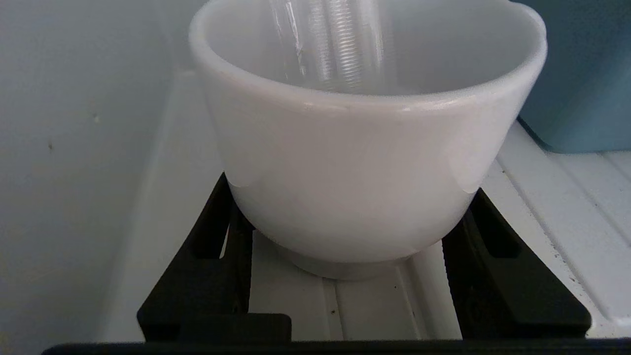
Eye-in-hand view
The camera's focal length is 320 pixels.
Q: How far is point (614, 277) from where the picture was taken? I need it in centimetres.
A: Roughly 11.6 centimetres from the viewpoint.
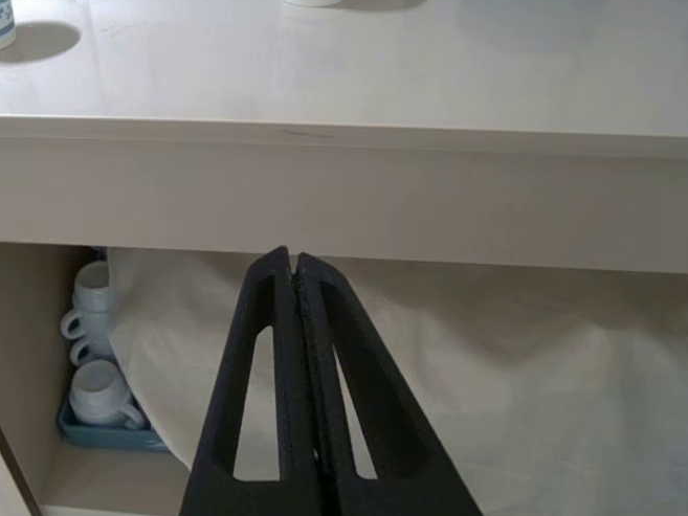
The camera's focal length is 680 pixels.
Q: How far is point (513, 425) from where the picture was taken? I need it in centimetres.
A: Roughly 71.3 centimetres from the viewpoint.
